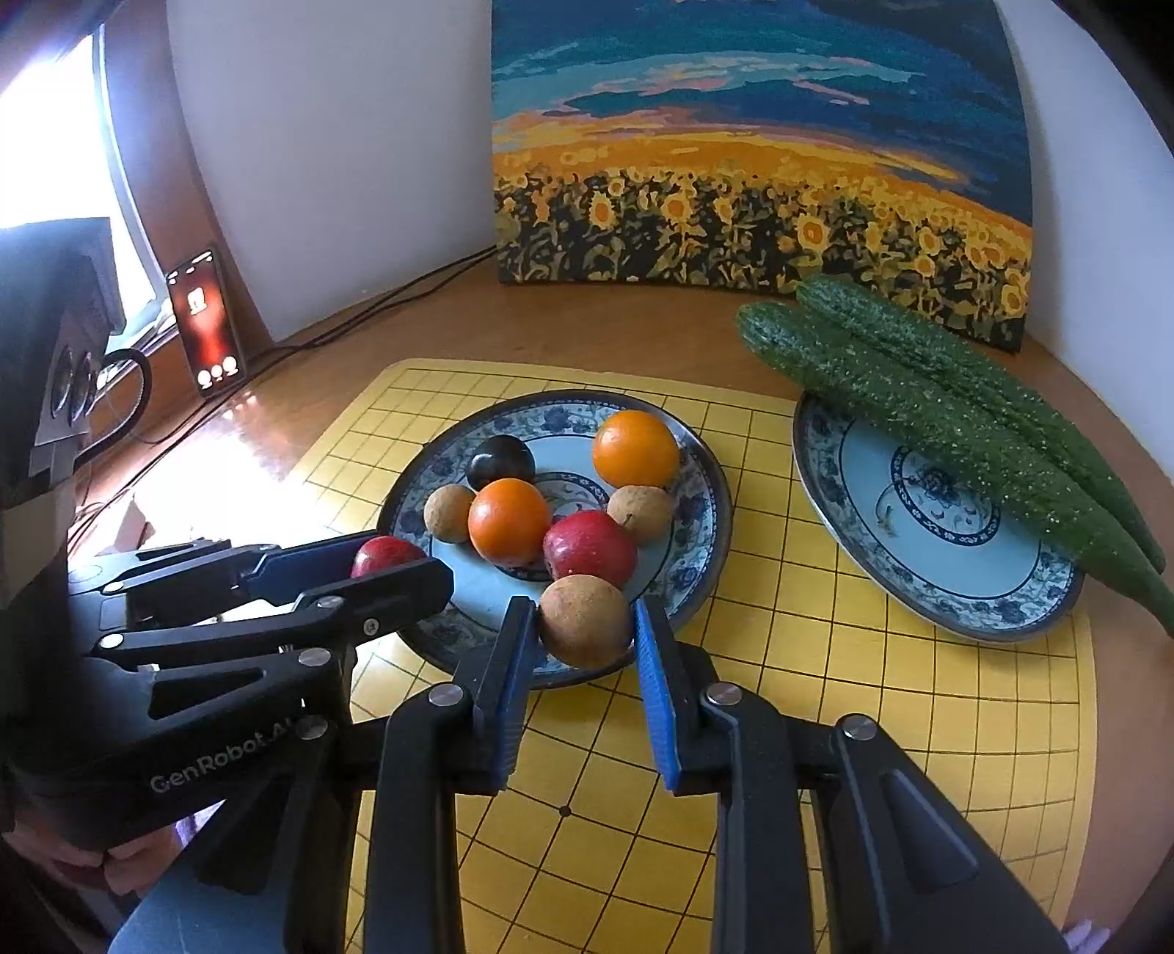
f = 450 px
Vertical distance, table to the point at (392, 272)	1.9 cm
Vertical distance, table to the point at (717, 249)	3.4 cm
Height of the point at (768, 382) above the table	0.0 cm
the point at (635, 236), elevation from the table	4.2 cm
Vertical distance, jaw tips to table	3.5 cm
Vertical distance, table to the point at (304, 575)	5.2 cm
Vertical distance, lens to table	15.6 cm
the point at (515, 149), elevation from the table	12.6 cm
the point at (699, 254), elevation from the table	2.9 cm
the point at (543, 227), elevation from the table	5.2 cm
